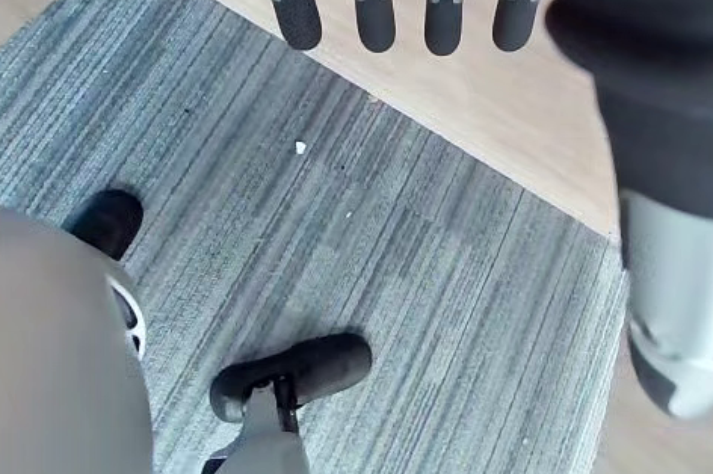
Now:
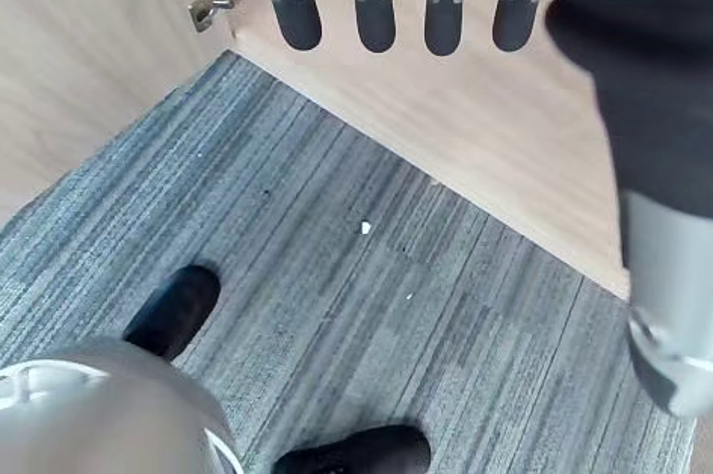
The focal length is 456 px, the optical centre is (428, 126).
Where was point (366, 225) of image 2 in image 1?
[300, 145]
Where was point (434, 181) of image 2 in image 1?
[373, 99]
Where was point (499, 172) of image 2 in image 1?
[439, 87]
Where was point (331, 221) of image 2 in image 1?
[262, 140]
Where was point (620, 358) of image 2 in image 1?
[556, 263]
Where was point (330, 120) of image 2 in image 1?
[254, 31]
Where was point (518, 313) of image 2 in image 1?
[459, 225]
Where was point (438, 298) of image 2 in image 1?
[379, 214]
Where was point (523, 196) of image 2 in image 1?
[464, 111]
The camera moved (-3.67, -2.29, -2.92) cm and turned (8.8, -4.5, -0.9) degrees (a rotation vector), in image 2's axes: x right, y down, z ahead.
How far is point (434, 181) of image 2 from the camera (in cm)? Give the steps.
In image 1: (373, 99)
Lens distortion: small
Without the rotation = (373, 99) rotated by (-8.8, 4.5, 0.9) degrees = (409, 169)
Parallax in x = 409 - 434 = -25 px
Pixels from centre = 409 - 428 = -19 px
Depth = (focal length * move right - pixels from centre * move ahead) / parallax = (456 * (-3.67) - (-19) * (-2.92)) / (-25) = (-1673.52 - 55.48) / (-25) = -1729 / (-25) = 69.2 cm
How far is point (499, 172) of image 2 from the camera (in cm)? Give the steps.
In image 1: (439, 87)
Lens distortion: small
Without the rotation = (439, 87) rotated by (-8.8, 4.5, 0.9) degrees = (475, 158)
Parallax in x = 475 - 499 = -24 px
Pixels from centre = 475 - 428 = 47 px
Depth = (focal length * move right - pixels from centre * move ahead) / parallax = (456 * (-3.67) - 47 * (-2.92)) / (-24) = (-1673.52 - (-137.24)) / (-24) = -1536.28 / (-24) = 64.0 cm
